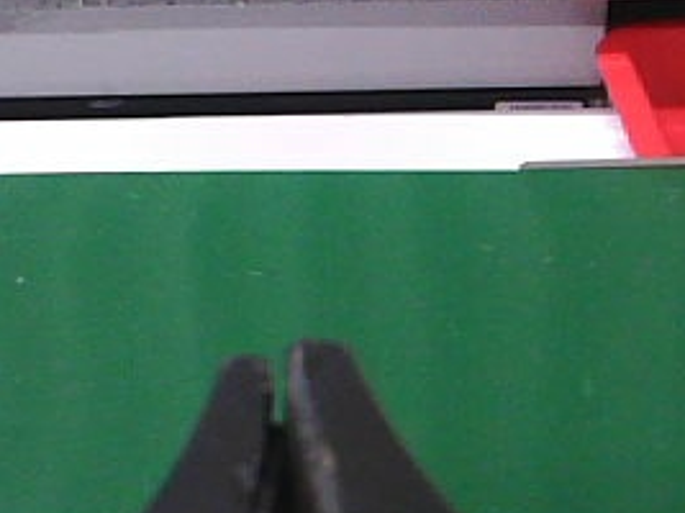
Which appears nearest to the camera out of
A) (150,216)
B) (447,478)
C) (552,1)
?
(447,478)

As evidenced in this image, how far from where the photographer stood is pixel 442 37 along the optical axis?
0.542m

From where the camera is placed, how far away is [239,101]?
570 mm

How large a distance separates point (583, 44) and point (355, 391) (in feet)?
1.503

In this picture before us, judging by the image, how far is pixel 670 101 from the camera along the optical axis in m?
0.542

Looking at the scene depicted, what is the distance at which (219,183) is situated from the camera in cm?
37.4

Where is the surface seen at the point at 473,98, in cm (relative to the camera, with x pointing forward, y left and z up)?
(56.5, -5.9, 7.1)

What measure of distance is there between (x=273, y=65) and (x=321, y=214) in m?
0.214

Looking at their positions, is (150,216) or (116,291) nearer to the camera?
(116,291)

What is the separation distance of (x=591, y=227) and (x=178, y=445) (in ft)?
0.436

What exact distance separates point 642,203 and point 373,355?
9.9 centimetres

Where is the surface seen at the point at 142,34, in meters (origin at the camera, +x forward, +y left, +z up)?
(0.546, 0.089, 0.098)

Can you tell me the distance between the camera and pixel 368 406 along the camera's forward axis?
10.3 centimetres

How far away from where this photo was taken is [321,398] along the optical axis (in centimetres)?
10.4

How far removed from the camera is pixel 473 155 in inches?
20.62

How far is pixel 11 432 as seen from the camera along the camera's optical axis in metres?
0.287

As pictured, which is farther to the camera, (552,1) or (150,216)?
(552,1)

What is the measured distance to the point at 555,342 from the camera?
307 mm

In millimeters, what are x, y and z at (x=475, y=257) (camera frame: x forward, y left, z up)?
(338, -35, 0)

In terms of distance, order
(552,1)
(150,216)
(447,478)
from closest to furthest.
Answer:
(447,478), (150,216), (552,1)

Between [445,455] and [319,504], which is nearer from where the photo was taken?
[319,504]

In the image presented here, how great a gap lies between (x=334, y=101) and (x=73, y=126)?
0.119 meters
